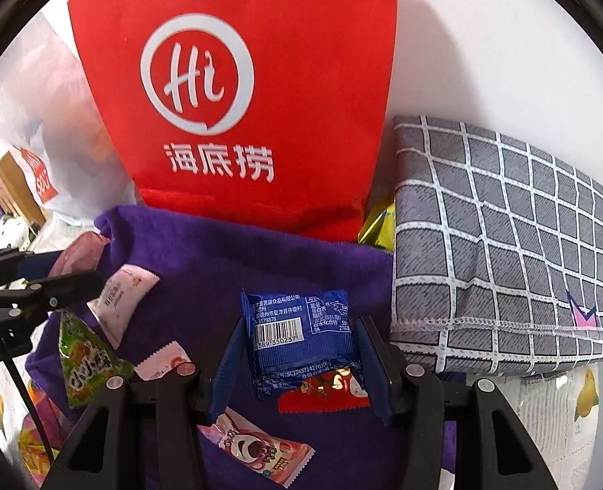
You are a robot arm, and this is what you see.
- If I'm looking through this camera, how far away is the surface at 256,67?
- 10.6 centimeters
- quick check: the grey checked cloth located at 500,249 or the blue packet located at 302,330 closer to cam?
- the blue packet
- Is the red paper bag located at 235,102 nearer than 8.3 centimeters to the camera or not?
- no
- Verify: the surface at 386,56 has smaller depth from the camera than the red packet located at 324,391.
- yes
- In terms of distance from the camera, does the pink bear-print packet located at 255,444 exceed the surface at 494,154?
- no
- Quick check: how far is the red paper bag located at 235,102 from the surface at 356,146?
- 7.5 centimeters
